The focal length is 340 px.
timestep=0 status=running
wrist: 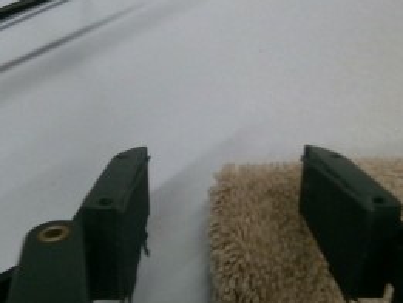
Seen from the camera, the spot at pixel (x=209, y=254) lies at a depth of 0.118 m.
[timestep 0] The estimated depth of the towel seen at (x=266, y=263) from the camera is 0.098 m.
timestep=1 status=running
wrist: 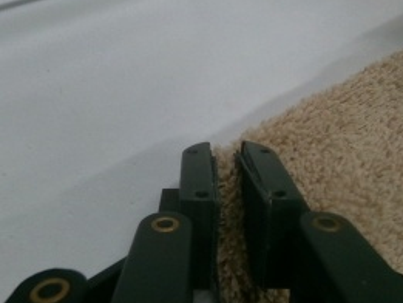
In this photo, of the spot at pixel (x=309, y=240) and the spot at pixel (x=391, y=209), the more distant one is the spot at pixel (x=391, y=209).
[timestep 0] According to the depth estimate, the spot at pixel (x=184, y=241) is 0.122 m from the camera.
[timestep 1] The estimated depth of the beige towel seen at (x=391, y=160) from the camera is 0.117 m.
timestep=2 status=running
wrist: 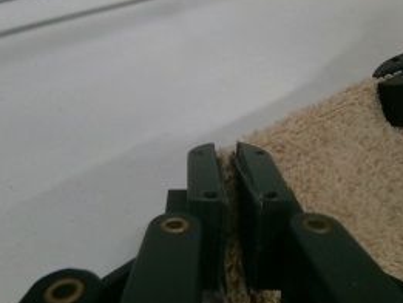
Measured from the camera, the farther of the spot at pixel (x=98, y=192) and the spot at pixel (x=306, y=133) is the spot at pixel (x=306, y=133).
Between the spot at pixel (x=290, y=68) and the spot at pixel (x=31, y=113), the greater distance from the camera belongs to the spot at pixel (x=290, y=68).
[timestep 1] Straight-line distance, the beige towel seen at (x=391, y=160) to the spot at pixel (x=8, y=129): 0.131 m.
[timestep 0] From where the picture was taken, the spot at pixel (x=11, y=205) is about 0.118 m away.
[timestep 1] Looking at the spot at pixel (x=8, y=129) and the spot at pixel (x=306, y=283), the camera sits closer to the spot at pixel (x=306, y=283).
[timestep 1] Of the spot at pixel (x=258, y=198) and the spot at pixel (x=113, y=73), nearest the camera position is the spot at pixel (x=258, y=198).
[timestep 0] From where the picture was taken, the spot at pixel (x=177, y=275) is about 0.116 m away.
